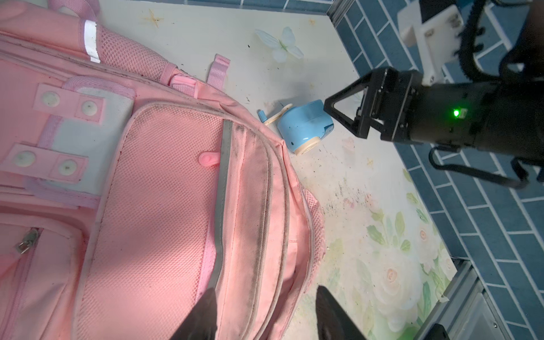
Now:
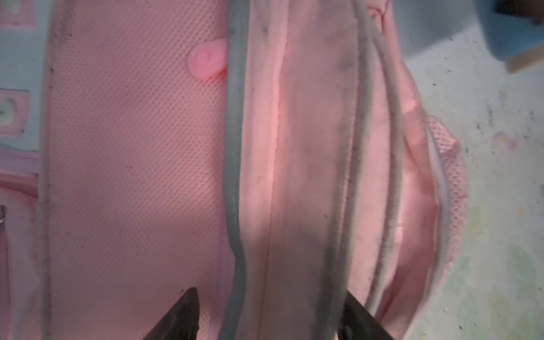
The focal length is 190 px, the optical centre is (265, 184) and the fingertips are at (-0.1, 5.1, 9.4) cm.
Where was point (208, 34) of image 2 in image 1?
[209, 148]
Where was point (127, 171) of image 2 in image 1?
[156, 206]
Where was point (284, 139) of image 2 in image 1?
[242, 195]
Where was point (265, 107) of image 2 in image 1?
[235, 182]
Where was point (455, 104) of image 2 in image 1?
[324, 182]
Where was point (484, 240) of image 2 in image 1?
[345, 258]
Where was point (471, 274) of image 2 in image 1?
[341, 279]
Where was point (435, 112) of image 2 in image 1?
[315, 186]
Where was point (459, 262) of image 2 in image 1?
[334, 271]
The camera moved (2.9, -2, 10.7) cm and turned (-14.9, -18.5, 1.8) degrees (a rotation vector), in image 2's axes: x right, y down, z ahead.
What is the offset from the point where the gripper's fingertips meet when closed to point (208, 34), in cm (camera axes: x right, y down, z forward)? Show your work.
Match in image 1: (209, 148)
Lens distortion: small
Corrected for the turn = (209, 148) rotated by (14.9, 18.5, -1.8) degrees = (268, 96)
Parallax in y = 96 - 34 = 62 px
Pixels from centre = 96 - 184 = -88 px
Depth = (focal length * move down - pixels from centre * move ahead) / parallax = (190 * (-2) - (-88) * 10.7) / 62 = (-380 - (-941.6)) / 62 = 561.6 / 62 = 9.1 cm
Right of the camera ~ -2.7 cm
Down from the camera ~ -6.7 cm
Offset = (right, down, depth) - fingertips = (-2.7, -6.7, 9.1) - (-0.1, 5.1, 9.4) = (-2.6, -11.8, -0.3) cm
Would closing now pinch that exact spot? no
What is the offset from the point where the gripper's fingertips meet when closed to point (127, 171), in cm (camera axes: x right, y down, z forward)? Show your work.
Match in image 1: (156, 206)
Lens distortion: small
Corrected for the turn = (156, 206) rotated by (14.9, 18.5, -1.8) degrees = (227, 158)
Parallax in x = 227 - 127 = 100 px
Pixels from centre = 227 - 265 = -38 px
Depth = (focal length * move right - pixels from centre * move ahead) / parallax = (190 * 2.9 - (-38) * 10.7) / 100 = (551 - (-406.6)) / 100 = 957.6 / 100 = 9.6 cm
Right of the camera = (x - centre x) * depth / focal length = (127 - 265) * 9.6 / 190 = -7.0 cm
Down from the camera = (y - centre y) * depth / focal length = (171 - 184) * 9.6 / 190 = -0.7 cm
Offset = (right, down, depth) - fingertips = (-7.0, -0.7, 9.6) - (-0.1, 5.1, 9.4) = (-6.9, -5.8, 0.2) cm
Would closing now pinch that exact spot? no
